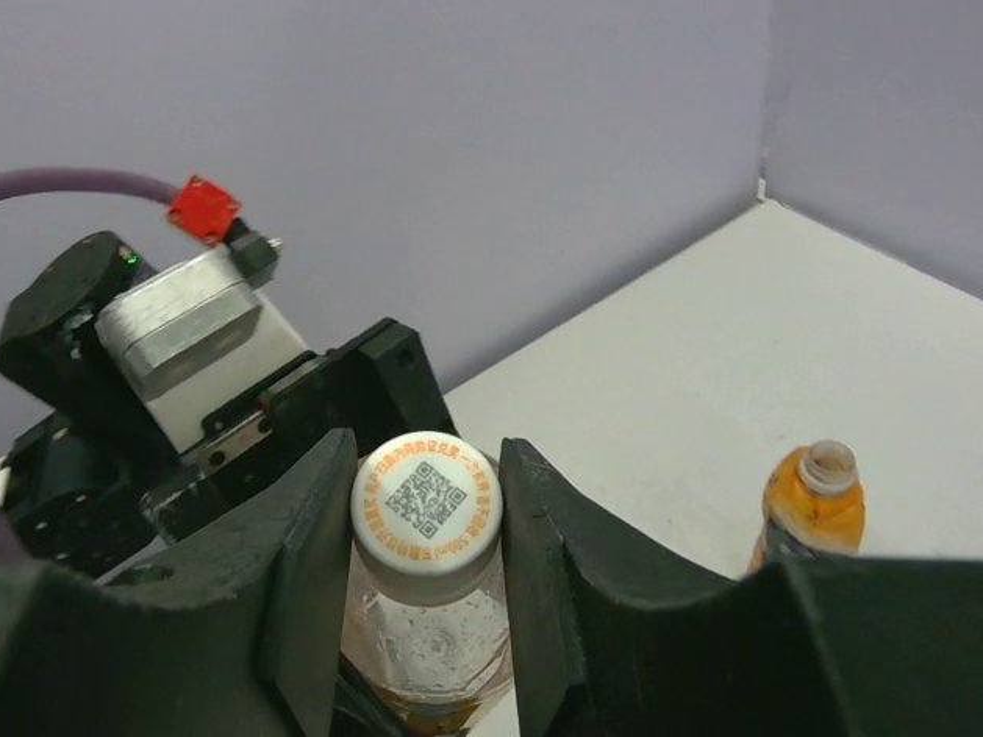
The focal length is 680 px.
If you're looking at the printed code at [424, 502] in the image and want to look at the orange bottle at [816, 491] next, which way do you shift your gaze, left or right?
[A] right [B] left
A
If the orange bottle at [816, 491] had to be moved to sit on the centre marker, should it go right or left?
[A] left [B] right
A
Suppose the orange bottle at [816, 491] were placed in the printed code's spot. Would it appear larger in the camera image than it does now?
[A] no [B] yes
B
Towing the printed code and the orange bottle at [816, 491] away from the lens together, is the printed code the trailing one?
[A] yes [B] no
A
